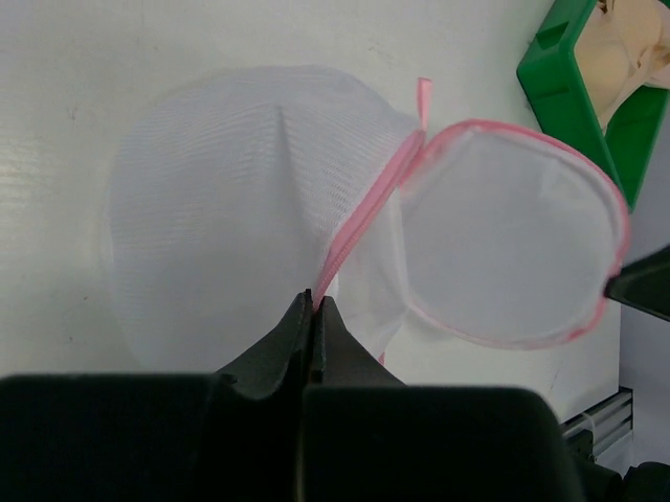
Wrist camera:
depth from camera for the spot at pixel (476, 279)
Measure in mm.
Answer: The camera is 261 millimetres from the spot at pixel (476, 279).
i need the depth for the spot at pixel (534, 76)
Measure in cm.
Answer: 43.6 centimetres from the camera.
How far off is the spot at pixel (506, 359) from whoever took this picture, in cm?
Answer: It's roughly 44.8 centimetres from the lens.
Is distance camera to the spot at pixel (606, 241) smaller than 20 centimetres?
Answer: No.
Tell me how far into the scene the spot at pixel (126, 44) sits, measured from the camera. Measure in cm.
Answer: That's 21.3 centimetres.
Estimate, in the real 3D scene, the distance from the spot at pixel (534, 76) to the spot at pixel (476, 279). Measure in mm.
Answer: It's about 298 millimetres.
